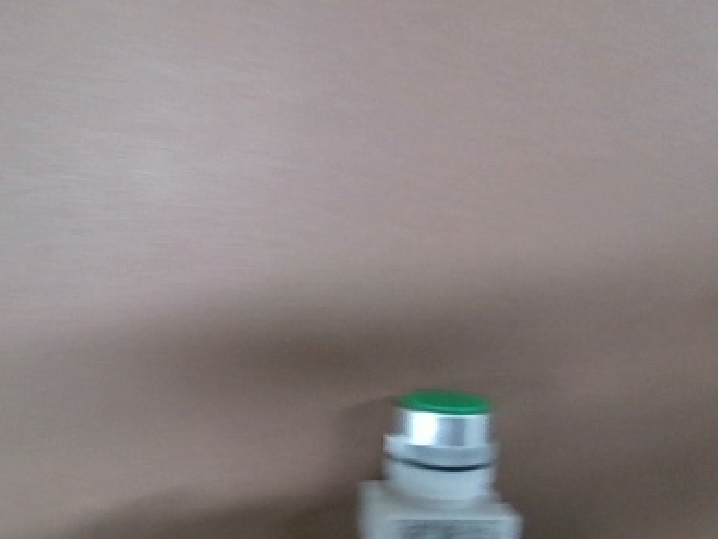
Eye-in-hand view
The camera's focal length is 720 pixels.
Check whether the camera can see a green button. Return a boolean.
True
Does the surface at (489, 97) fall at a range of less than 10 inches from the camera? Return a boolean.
True
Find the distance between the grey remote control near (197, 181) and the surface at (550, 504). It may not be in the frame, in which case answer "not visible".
not visible
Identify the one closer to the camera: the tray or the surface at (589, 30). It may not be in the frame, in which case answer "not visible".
not visible
